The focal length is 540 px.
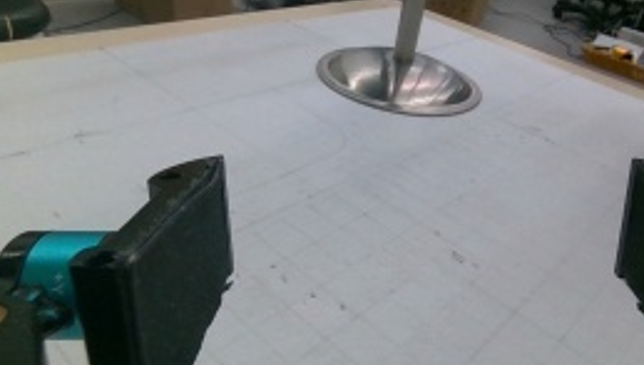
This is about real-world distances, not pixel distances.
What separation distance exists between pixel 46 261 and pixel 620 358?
23.5cm

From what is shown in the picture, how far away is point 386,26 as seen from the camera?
0.622 metres

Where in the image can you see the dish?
[399,80]

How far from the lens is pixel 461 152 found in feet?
1.228

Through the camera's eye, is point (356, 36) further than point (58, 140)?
Yes

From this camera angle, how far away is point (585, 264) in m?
0.282

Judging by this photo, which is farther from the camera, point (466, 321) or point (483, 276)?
point (483, 276)

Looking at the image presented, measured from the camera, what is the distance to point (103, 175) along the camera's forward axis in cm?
30.2

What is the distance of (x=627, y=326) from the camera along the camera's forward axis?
0.245 meters

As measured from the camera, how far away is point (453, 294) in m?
0.252

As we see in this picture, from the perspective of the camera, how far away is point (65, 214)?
10.66 inches

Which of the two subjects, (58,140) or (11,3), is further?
(11,3)

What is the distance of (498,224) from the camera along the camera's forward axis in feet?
0.999

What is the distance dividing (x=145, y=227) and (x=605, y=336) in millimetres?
234

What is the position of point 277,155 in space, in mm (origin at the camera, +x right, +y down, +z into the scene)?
(-27, -17, 342)

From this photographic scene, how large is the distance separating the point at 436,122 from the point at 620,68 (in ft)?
9.192

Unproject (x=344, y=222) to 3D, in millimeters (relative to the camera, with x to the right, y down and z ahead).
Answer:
(13, 21, 291)

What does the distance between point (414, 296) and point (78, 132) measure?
0.225 metres
